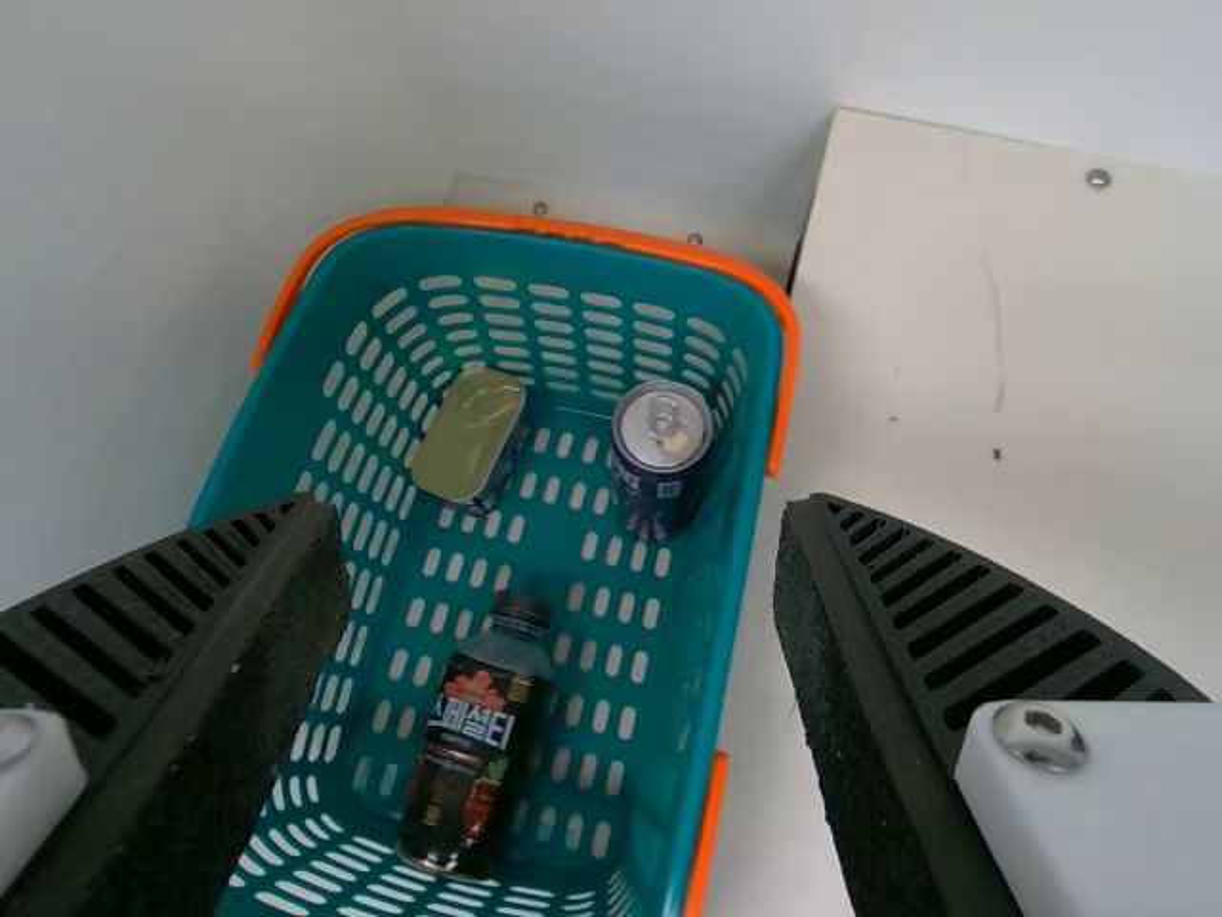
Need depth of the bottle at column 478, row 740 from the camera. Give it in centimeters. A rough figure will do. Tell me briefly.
Close to 43cm.
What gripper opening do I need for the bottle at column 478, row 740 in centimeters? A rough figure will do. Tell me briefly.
About 6cm, judging by the image.
